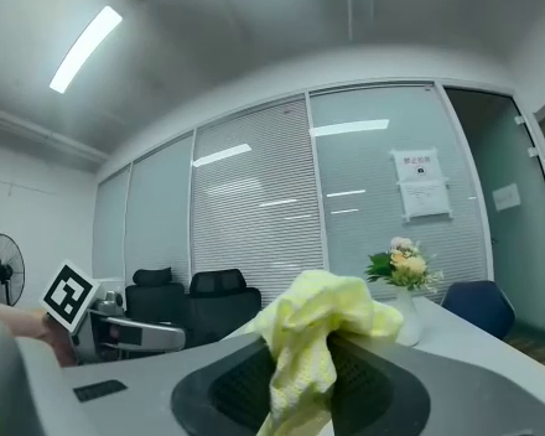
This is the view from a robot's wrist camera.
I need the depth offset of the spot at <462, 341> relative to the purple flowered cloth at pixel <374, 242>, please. Not in the image
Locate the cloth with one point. <311, 348>
